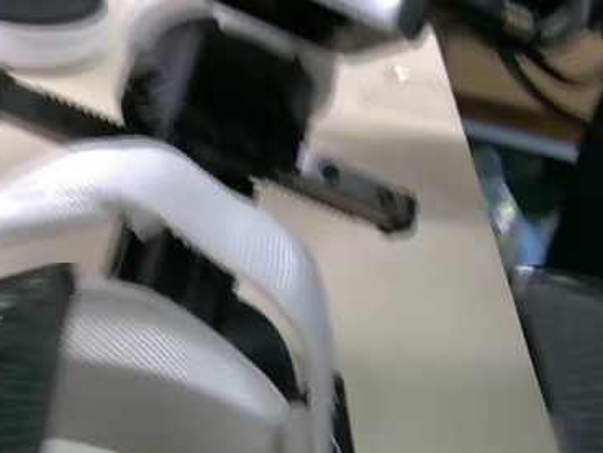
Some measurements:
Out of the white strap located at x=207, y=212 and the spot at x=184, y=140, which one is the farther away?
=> It would be the spot at x=184, y=140.
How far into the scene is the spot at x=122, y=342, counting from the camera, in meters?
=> Maybe 0.117 meters.
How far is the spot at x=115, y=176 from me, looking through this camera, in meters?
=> Approximately 0.104 meters.
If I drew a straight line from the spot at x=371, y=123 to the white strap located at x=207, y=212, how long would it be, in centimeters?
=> About 25.4 centimeters apart.
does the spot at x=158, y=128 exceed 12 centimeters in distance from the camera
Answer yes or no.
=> Yes.
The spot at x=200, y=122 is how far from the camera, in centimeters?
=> Maybe 15.0 centimeters.
